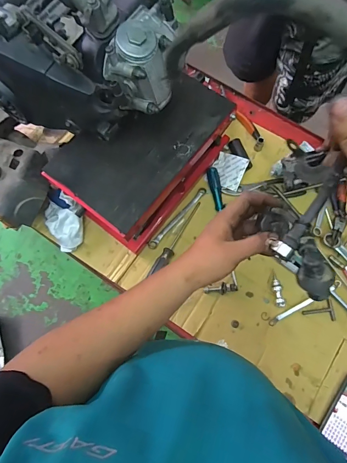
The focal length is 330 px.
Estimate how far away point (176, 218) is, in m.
0.778
